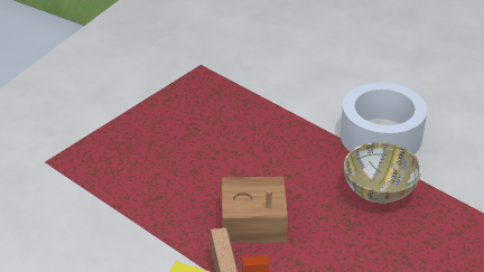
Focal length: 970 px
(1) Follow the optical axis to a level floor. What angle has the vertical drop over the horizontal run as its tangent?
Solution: 39 degrees
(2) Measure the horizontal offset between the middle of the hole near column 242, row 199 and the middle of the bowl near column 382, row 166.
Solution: 0.178 m
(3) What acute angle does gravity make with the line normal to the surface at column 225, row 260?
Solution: 1 degree
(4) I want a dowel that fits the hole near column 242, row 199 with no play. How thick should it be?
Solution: 0.022 m
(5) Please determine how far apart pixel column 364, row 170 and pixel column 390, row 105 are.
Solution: 0.125 m
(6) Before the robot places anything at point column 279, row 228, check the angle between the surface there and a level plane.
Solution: 90 degrees
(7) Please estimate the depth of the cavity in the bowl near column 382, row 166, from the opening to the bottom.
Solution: 0.037 m
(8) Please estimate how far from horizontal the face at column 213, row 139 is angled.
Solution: 0 degrees
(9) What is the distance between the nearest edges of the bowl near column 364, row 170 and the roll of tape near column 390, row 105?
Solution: 0.008 m
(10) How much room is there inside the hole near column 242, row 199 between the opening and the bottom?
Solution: 0.004 m
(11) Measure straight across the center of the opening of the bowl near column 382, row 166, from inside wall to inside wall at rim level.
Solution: 0.088 m
